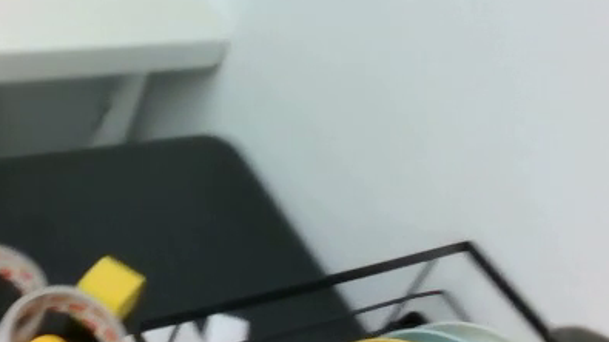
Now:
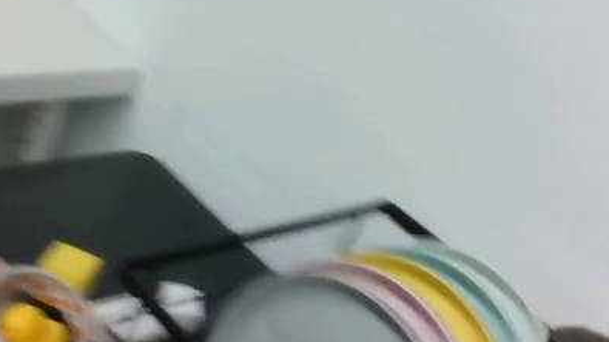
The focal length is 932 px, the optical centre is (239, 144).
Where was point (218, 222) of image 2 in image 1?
[289, 232]
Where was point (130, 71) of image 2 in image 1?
[216, 42]
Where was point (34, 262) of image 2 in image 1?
[78, 273]
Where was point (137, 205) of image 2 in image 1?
[200, 207]
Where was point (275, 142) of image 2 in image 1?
[357, 144]
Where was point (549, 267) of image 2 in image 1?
out of view
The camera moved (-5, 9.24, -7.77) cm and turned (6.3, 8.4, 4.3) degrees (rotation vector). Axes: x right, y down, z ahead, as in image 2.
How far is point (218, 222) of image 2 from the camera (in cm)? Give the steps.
In image 1: (289, 232)
Lens distortion: small
Without the rotation = (289, 232) rotated by (-6.3, -8.4, -4.3) degrees = (162, 338)
Parallax in y = 338 − 222 = 116 px
Pixels from centre = 338 − 144 = 194 px
Depth = (focal length × move down − pixels from centre × move ahead) ÷ parallax = (932 × 9.24 − 194 × (-7.77)) ÷ 116 = (8611.68 − (-1507.38)) ÷ 116 = 10119.06 ÷ 116 = 87.2 cm
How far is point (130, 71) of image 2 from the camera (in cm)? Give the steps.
In image 1: (216, 42)
Lens distortion: small
Without the rotation = (216, 42) rotated by (-6.3, -8.4, -4.3) degrees = (74, 151)
Parallax in y = 151 − 71 = 80 px
Pixels from centre = 151 − 144 = 7 px
Depth = (focal length × move down − pixels from centre × move ahead) ÷ parallax = (932 × 9.24 − 7 × (-7.77)) ÷ 80 = (8611.68 − (-54.39)) ÷ 80 = 8666.07 ÷ 80 = 108.3 cm
